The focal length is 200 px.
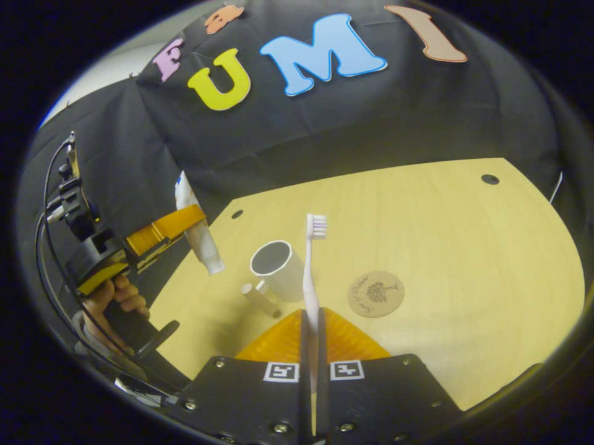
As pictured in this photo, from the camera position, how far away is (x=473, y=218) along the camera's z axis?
258 millimetres

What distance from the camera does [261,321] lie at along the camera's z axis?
0.276 meters

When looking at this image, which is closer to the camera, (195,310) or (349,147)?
(195,310)

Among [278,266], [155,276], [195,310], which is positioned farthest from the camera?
[155,276]

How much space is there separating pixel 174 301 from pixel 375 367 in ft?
1.722

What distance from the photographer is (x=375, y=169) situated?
0.591 metres

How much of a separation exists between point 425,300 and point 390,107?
0.543m

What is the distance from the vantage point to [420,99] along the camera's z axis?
36.0cm

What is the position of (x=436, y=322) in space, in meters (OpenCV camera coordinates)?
(0.165, 0.137, 0.165)

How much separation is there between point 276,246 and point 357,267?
131mm

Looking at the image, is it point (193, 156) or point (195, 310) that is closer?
point (195, 310)

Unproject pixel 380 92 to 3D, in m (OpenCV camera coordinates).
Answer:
(0.219, -0.414, 0.401)

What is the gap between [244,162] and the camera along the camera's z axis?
786 mm

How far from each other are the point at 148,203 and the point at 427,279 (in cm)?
106.3

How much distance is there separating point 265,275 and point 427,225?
28.6 centimetres

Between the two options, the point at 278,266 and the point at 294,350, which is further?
the point at 278,266

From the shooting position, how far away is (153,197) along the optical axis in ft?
2.565

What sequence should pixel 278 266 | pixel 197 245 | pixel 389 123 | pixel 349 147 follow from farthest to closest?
pixel 349 147, pixel 389 123, pixel 278 266, pixel 197 245

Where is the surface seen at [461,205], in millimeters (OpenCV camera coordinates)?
(331, -43, 298)

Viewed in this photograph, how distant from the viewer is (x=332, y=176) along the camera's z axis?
0.686m

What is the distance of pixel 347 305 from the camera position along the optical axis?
0.802ft

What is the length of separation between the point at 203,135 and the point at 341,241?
2.677 ft

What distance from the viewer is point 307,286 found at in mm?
146
